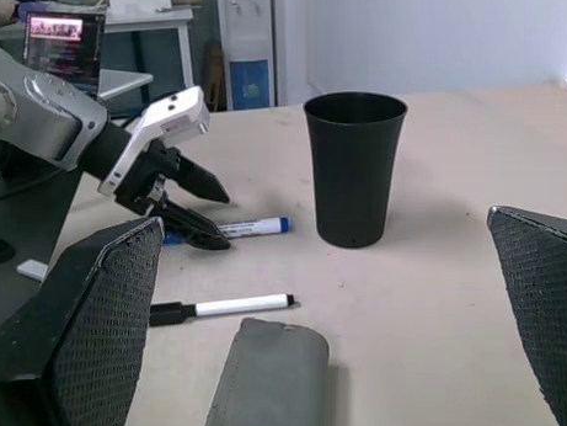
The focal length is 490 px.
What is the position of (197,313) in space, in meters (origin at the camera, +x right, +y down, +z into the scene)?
(-0.061, 0.071, 0.349)

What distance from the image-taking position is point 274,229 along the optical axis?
44.5 centimetres

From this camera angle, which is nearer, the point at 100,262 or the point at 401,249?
the point at 100,262

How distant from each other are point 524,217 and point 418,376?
0.756ft

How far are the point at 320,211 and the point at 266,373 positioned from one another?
0.604ft

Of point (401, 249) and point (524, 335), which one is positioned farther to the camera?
point (401, 249)

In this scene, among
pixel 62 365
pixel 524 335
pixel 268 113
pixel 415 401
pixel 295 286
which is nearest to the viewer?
pixel 62 365

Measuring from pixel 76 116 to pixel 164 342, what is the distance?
7.51 inches

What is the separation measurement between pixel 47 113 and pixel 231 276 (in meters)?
0.189

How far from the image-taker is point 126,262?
3.20 inches

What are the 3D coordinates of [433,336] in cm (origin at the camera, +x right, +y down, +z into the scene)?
(9.9, 8.2, 32.5)

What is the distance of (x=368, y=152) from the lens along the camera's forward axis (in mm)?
373

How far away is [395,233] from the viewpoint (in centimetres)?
44.1

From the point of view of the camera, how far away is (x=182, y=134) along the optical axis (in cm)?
39.6

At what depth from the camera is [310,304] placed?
360 millimetres

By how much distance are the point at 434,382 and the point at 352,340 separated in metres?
0.059

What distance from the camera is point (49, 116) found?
36.8 centimetres

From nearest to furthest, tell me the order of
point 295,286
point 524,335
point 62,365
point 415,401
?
point 62,365
point 524,335
point 415,401
point 295,286

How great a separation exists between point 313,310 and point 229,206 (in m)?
0.179

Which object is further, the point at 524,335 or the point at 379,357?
the point at 379,357

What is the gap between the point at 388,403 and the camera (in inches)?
11.07

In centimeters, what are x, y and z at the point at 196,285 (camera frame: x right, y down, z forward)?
(-6.9, 5.7, 38.8)

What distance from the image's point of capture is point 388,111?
16.19 inches
